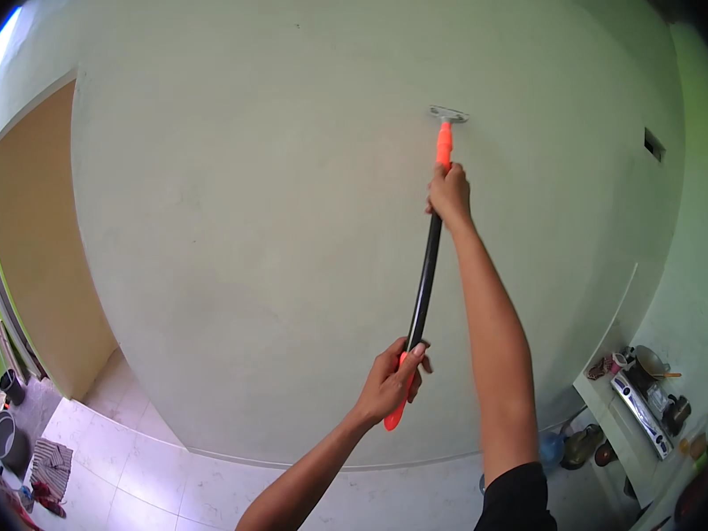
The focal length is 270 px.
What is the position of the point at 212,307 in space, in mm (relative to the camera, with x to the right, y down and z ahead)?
(-407, 122, 704)

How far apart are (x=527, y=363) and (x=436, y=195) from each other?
28.0 cm

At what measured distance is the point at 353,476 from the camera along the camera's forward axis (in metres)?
1.254

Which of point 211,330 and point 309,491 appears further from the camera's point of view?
point 211,330

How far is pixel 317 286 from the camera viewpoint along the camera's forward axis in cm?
70.2

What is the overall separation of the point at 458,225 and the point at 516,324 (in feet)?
0.531

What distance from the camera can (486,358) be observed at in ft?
0.985

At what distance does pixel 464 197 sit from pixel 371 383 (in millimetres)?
315

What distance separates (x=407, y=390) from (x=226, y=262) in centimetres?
53.4

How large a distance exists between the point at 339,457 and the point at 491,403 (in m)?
0.213

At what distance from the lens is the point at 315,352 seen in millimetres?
818

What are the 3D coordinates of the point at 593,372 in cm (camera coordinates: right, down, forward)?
(136.0, 60.1, 99.0)

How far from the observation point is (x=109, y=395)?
4.714 ft

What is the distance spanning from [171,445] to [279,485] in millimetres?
1595

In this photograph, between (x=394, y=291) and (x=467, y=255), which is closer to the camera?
(x=467, y=255)

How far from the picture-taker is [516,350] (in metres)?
0.283

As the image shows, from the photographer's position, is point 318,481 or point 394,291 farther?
point 394,291

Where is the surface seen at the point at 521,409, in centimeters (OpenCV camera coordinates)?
(20.0, 17.0, 24.5)

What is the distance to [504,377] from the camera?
0.899ft

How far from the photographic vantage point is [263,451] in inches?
45.67

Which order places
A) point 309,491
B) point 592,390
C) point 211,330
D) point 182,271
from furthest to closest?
1. point 592,390
2. point 211,330
3. point 182,271
4. point 309,491

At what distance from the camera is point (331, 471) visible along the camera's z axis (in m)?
0.297

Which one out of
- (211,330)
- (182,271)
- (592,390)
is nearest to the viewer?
(182,271)
